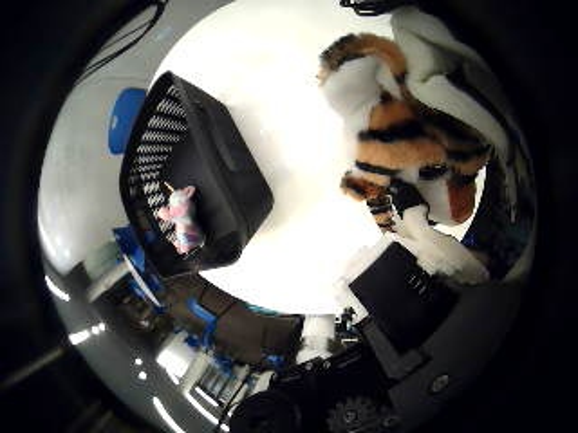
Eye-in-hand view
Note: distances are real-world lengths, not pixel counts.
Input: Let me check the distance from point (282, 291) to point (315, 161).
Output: 31.3 centimetres.
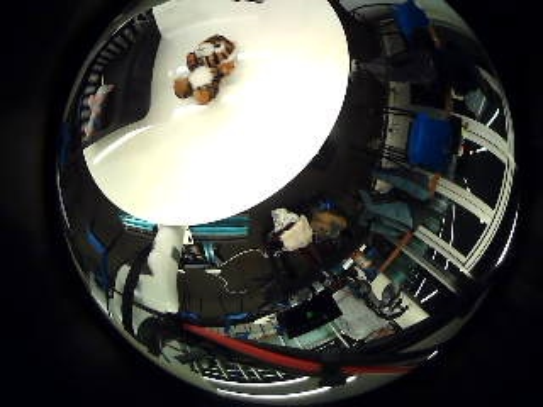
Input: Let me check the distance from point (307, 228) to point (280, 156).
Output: 106.7 centimetres.
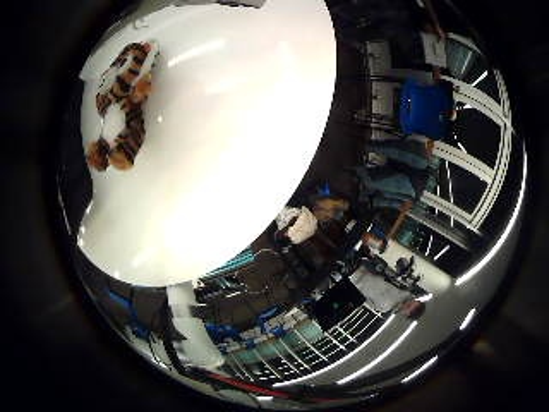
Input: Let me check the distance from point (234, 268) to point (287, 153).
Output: 48.1 centimetres.
